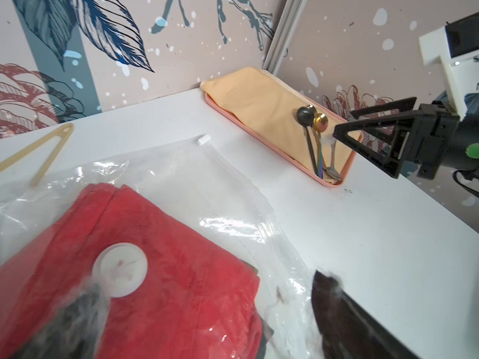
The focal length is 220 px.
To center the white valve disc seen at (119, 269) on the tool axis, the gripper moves 0.09 m left and 0.11 m down.
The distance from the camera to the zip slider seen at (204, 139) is 0.47 m.
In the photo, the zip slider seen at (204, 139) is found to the left of the gripper.
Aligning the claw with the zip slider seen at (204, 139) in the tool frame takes 0.01 m left and 0.08 m down.
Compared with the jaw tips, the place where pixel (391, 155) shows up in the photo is higher.
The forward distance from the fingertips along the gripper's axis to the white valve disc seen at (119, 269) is 0.10 m.
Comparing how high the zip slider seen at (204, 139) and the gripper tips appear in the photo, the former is higher.
